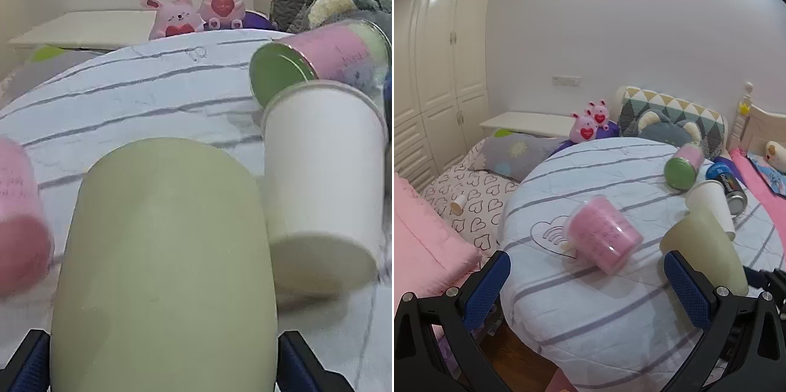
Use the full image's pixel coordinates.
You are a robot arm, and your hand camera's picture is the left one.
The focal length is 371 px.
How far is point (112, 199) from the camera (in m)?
0.113
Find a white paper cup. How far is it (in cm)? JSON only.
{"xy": [325, 179], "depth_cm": 13.8}
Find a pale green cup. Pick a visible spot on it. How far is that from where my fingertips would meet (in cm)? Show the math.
Where the fingertips would meet: pixel (166, 343), depth ≈ 12.9 cm
Pale green cup: pixel (163, 311), depth ≈ 9.1 cm
Forward = object depth - fingertip depth = 9.1 - 12.9 = -3.8 cm
Right of the fingertips ≈ -0.1 cm
Down from the fingertips ≈ -1.9 cm
Straight-line distance = √(forward² + right² + down²) = √((-3.8)² + (-0.1)² + (-1.9)²) = 4.2 cm
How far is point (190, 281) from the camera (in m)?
0.095
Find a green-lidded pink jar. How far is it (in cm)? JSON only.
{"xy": [319, 62], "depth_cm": 20.7}
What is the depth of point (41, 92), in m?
0.337
